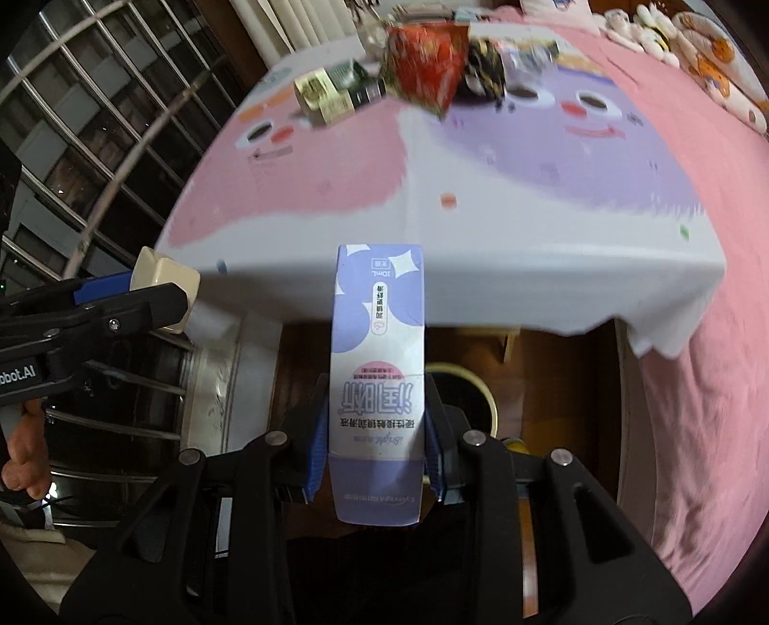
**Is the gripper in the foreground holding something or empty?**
It is holding something between its jaws.

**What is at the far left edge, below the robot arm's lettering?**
Hand

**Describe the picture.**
A gripper holds a purple and white box with Chinese text in front of a table with a cartoon-patterned cloth, with pink bedding to the right and a barred window to the left.

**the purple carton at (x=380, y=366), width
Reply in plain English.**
3.2 cm wide.

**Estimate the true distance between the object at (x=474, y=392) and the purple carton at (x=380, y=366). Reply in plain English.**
54.0 cm or so.

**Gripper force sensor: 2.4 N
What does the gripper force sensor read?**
The gripper force sensor reads 2.4 N.

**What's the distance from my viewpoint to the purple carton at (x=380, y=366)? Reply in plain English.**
Somewhere near 9.8 cm.

